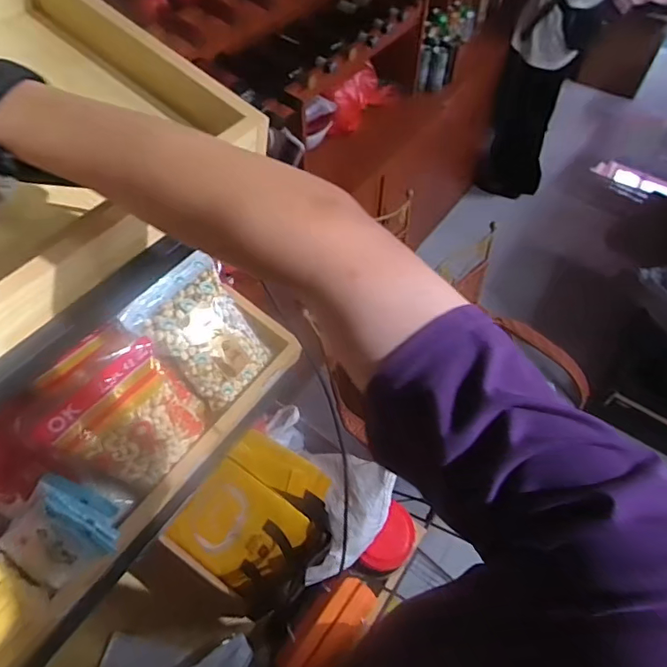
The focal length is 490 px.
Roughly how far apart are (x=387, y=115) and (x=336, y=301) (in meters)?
1.732

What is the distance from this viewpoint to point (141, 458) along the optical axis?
2.004 ft

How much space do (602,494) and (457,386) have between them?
0.262 ft

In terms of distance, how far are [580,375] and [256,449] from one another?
81.3 centimetres

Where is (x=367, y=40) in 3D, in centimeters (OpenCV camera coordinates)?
(9.4, -81.1, 136.8)

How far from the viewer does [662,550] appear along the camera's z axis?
0.210 m

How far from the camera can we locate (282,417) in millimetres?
954

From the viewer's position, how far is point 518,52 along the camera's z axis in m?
2.237

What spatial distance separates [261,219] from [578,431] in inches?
7.84

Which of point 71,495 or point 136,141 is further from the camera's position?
point 71,495

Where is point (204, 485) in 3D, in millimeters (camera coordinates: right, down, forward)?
(-224, 264, 860)

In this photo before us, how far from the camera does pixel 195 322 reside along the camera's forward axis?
667 millimetres

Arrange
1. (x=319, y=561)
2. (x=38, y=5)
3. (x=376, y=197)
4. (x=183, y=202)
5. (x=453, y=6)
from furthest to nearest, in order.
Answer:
1. (x=453, y=6)
2. (x=376, y=197)
3. (x=319, y=561)
4. (x=38, y=5)
5. (x=183, y=202)

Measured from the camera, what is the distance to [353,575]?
88.9 cm

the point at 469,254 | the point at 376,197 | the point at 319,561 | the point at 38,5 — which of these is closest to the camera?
the point at 38,5

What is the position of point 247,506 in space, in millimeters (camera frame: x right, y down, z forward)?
(-146, 292, 836)

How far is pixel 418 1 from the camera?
1.581 meters

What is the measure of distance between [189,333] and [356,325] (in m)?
0.442

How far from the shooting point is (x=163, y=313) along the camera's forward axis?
655 mm

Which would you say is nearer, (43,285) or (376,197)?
(43,285)

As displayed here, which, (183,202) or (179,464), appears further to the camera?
(179,464)

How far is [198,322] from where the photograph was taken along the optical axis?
2.195ft

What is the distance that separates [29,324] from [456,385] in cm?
31.5
